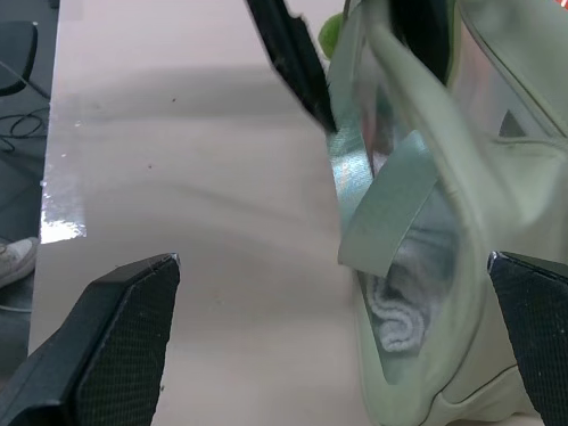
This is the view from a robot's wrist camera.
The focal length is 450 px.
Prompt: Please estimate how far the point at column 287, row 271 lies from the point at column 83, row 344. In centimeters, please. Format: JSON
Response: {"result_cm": 21.8}

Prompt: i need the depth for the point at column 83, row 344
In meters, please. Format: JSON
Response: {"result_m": 0.063}

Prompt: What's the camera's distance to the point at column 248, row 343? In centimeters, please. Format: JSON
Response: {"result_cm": 24.5}

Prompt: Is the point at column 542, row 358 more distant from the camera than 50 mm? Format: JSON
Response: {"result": true}

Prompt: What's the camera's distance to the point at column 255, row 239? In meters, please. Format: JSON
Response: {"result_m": 0.294}

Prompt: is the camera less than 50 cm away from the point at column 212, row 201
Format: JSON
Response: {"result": true}

